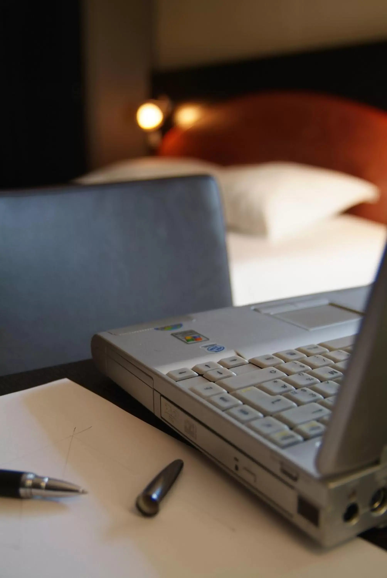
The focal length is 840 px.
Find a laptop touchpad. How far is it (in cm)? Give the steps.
Position in the image: (318, 316)
Edges: (273, 316), (360, 315)
Apparent span = √((360 − 273)² + (316 − 315)²) = 87 px
Actual span ≈ 6.2 cm
Depth = focal length × actual span ÷ apparent span = 840 × 6.2 ÷ 87 = 59.9 cm
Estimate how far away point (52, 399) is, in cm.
52.9
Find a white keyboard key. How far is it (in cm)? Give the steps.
Position in the image: (250, 379)
Edges: (220, 386), (282, 371)
Apparent span = √((282 − 220)² + (386 − 371)²) = 64 px
Actual span ≈ 3.5 cm
Depth = focal length × actual span ÷ apparent span = 840 × 3.5 ÷ 64 = 45.9 cm
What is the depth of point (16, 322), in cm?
67.8
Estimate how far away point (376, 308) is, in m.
0.347
